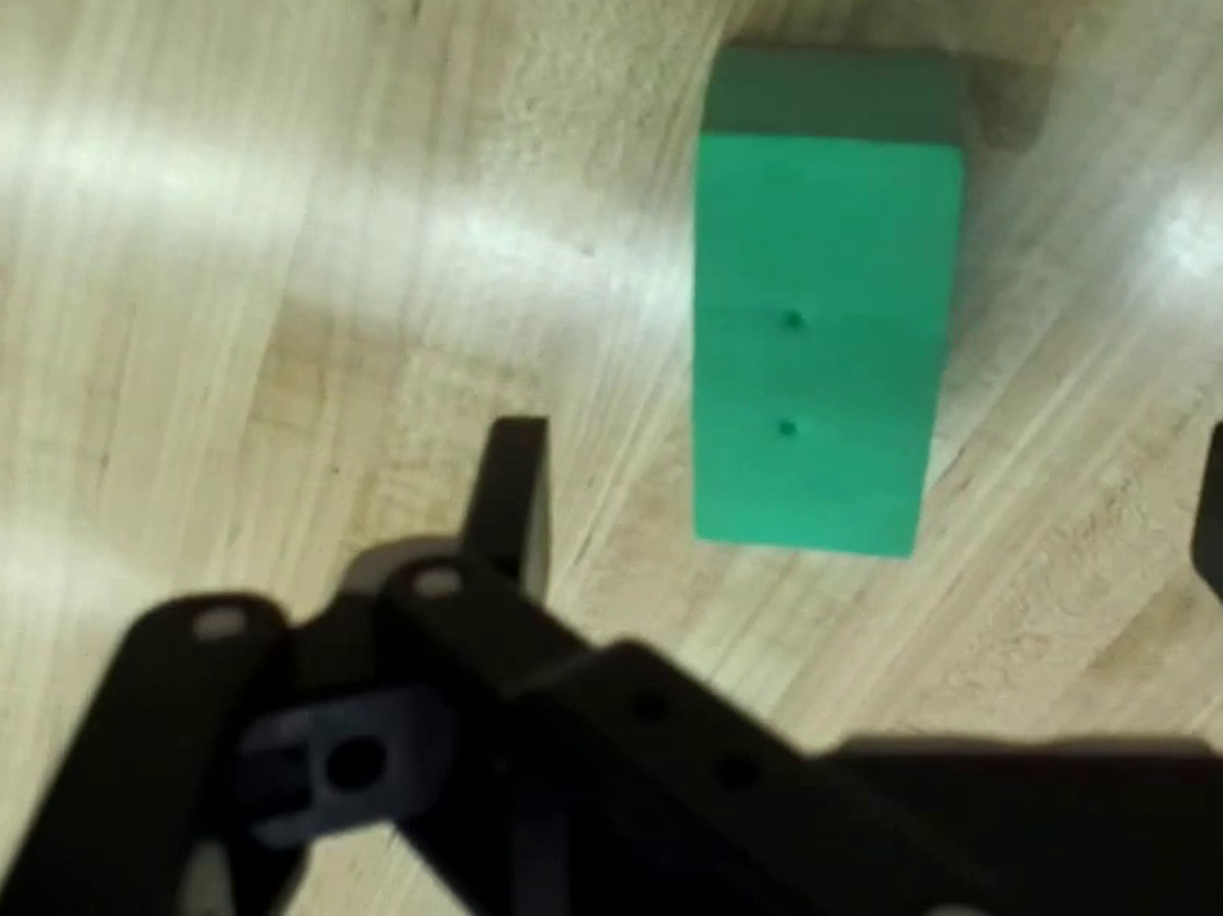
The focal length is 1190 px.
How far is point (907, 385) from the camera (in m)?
0.182
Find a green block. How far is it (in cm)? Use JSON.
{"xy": [829, 158], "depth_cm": 16.5}
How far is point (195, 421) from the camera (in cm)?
25.6
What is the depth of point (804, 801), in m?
0.079
